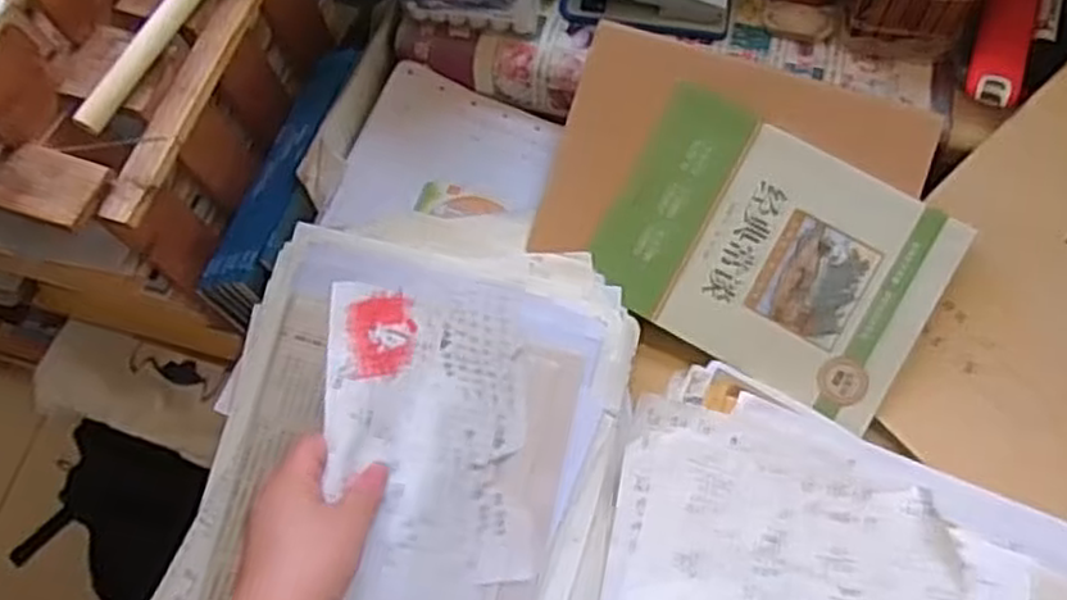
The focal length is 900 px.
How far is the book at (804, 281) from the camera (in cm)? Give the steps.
Endpoints: (626, 178), (920, 333)
True span ≈ 23.3 cm
Span in pixels = √((920 − 626)² + (333 − 178)²) = 332 px
Distance = focal length × true span ÷ span in pixels = 900 × 23.3 ÷ 332 = 63.2 cm
